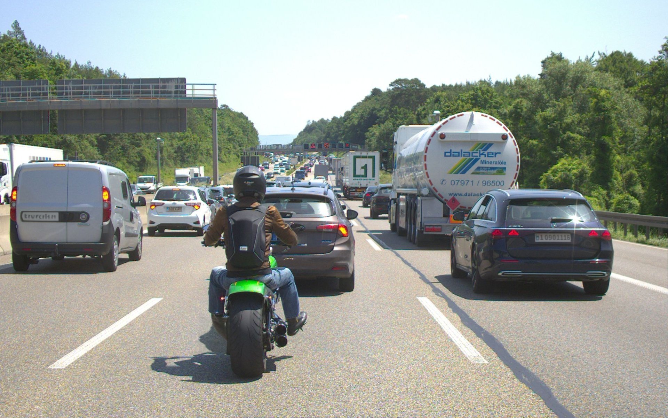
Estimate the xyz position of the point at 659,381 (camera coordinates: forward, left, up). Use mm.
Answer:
(9616, -2642, -1411)

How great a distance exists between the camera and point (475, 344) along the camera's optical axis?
1146 cm

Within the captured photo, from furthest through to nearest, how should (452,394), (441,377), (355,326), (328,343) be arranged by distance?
(355,326), (328,343), (441,377), (452,394)

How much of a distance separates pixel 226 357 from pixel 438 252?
18529 millimetres

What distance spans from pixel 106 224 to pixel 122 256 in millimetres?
729

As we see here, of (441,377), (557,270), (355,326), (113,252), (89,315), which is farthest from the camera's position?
(113,252)

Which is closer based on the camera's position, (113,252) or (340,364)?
(340,364)

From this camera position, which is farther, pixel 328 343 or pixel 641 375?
pixel 328 343

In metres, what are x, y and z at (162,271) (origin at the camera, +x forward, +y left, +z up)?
(20.44, 2.90, -1.14)

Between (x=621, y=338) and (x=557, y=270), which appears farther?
(x=557, y=270)

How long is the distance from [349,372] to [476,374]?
1034 millimetres

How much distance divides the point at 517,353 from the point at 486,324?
217 centimetres

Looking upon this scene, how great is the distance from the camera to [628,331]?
497 inches

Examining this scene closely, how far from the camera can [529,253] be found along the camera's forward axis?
51.0 feet

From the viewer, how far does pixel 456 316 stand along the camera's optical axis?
45.7 feet

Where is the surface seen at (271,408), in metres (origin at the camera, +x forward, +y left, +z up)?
(8.28, 0.42, -1.41)

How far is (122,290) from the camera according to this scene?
16.8 m

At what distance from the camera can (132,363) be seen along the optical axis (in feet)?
33.3

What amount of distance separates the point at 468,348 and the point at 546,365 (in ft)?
3.78

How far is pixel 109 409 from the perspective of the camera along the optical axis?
8149 mm

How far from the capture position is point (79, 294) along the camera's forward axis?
1641cm

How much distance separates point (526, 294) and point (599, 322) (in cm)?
349

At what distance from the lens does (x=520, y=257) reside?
50.9 feet
